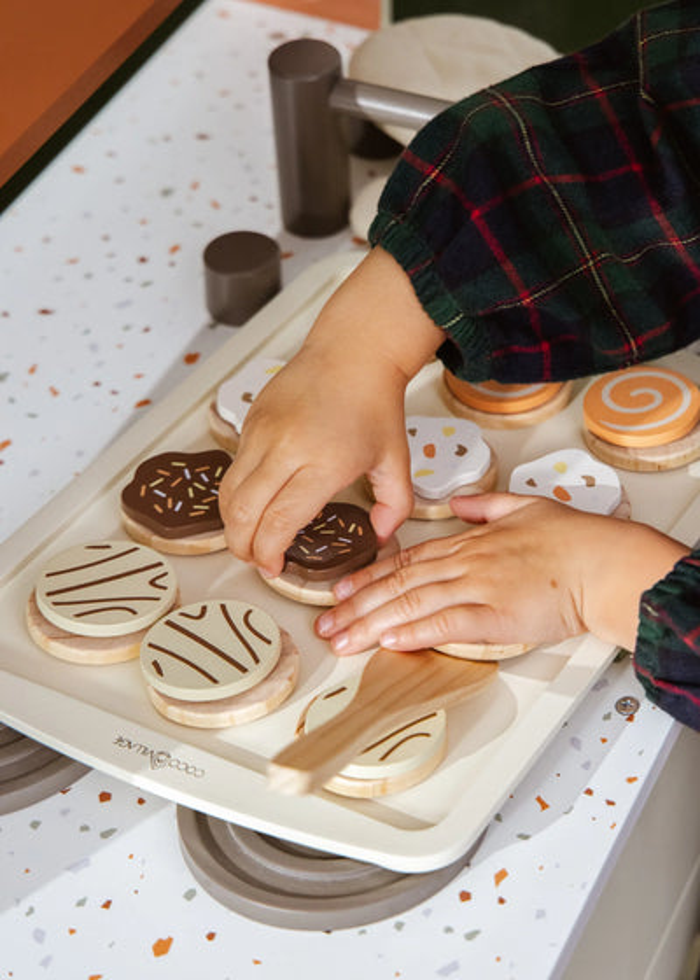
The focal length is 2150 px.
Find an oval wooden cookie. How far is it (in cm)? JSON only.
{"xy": [77, 643], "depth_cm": 70.0}
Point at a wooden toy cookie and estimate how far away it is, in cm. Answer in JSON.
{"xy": [217, 664], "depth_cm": 68.0}
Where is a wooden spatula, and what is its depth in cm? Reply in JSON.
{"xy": [377, 713], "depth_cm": 66.2}
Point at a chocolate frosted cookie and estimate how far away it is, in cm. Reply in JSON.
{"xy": [328, 553], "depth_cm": 72.6}
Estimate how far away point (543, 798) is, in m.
0.67
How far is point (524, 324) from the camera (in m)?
0.76
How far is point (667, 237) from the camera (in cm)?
76.8
